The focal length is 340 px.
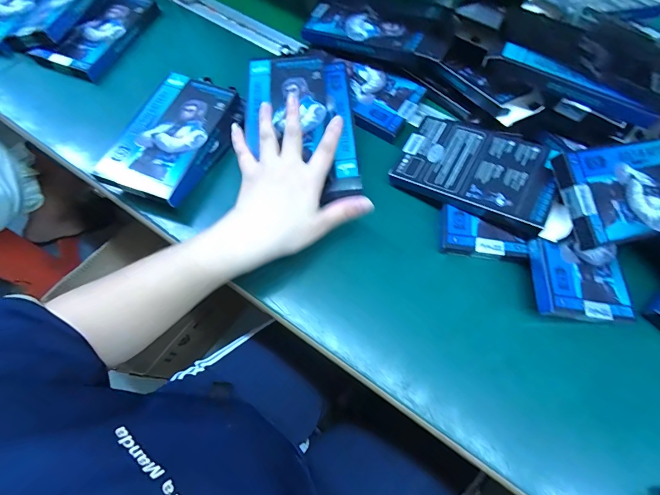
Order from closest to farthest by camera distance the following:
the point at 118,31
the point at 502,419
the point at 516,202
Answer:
the point at 502,419
the point at 516,202
the point at 118,31

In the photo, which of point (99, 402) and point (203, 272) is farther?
point (203, 272)

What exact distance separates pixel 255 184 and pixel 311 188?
2.09 inches

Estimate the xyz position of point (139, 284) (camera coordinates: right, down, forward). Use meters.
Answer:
(-0.174, 0.034, 0.307)

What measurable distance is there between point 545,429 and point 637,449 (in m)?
0.079

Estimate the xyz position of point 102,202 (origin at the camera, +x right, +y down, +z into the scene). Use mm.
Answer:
(-636, -125, 936)

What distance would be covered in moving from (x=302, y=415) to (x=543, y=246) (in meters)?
0.444

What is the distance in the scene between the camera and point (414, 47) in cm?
40.6

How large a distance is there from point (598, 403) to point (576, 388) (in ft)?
0.077

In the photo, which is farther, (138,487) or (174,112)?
(174,112)

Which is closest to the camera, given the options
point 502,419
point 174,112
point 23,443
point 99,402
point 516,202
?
point 23,443

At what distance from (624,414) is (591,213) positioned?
0.625 feet

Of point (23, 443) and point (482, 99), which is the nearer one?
point (23, 443)

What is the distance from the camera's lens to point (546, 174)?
34.6 cm

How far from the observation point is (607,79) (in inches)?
13.72

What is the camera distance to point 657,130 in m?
0.381

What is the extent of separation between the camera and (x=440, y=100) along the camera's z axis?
478 millimetres

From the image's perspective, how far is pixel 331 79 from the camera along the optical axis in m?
0.419

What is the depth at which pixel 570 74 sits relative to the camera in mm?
342

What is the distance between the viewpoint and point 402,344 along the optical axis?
335 mm

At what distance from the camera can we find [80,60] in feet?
1.477

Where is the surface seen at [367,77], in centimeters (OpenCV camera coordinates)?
(4.9, -22.6, 44.6)

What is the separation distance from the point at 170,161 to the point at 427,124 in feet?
0.979
